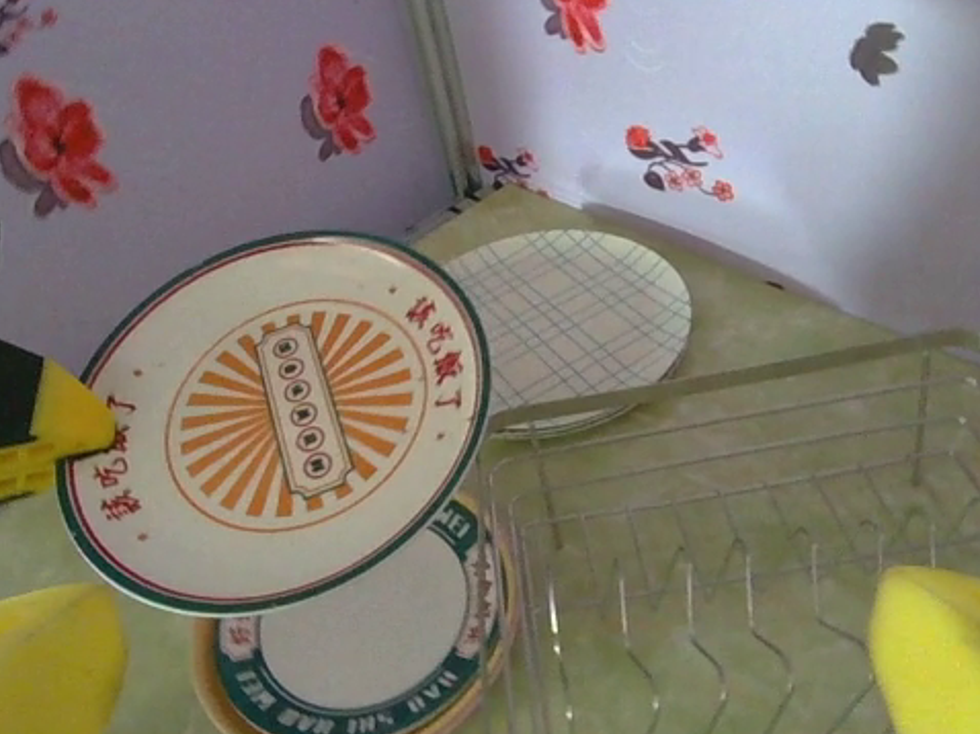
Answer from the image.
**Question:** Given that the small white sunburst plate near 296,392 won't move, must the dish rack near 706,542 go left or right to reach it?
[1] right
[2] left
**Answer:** 2

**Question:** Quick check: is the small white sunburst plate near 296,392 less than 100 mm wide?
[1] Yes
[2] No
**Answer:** 2

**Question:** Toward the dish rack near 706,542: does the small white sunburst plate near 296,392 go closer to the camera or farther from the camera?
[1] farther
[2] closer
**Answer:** 1

